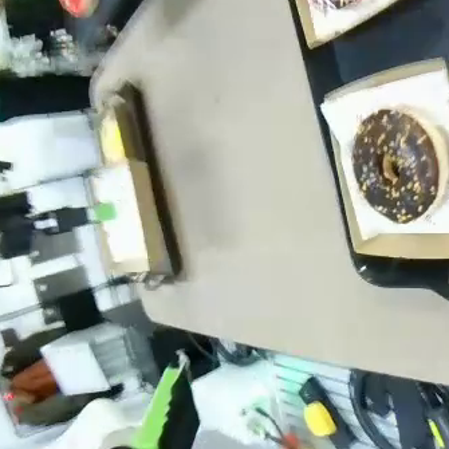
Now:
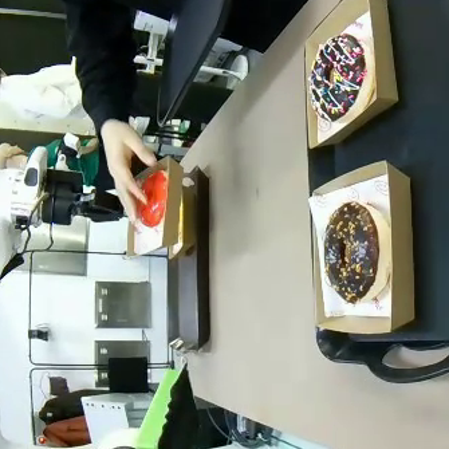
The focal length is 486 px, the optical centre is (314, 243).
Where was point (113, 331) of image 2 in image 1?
[47, 265]
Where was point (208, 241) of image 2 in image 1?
[156, 162]
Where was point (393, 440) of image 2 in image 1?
out of view
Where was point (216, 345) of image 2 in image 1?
[193, 272]
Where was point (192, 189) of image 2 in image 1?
[124, 107]
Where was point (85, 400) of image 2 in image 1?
[45, 350]
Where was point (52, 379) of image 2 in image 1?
[3, 333]
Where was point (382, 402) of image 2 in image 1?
[447, 322]
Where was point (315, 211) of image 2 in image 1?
[333, 120]
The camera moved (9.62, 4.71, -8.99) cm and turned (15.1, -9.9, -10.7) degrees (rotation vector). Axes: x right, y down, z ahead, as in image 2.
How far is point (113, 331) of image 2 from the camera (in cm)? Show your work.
Match in image 1: (47, 265)
Lens distortion: too large to triangulate
Estimated depth ≈ 442.5 cm
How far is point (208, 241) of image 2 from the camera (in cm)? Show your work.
Match in image 1: (156, 162)
Lens distortion: too large to triangulate
Estimated depth ≈ 97.3 cm
